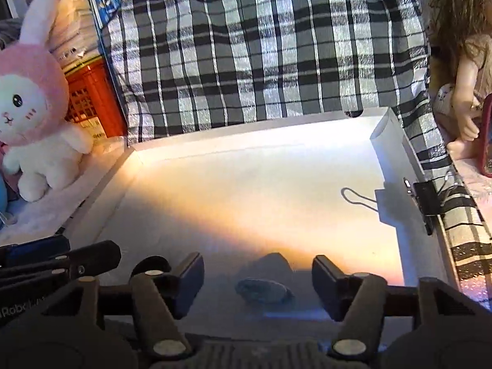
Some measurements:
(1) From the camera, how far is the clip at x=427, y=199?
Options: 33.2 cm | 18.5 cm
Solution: 18.5 cm
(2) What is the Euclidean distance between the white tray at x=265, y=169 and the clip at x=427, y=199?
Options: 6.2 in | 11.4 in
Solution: 6.2 in
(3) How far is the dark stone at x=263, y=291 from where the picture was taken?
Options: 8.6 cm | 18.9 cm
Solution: 18.9 cm
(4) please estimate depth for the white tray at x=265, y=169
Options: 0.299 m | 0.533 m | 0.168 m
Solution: 0.299 m
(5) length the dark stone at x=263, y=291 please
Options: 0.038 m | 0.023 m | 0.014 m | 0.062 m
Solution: 0.038 m
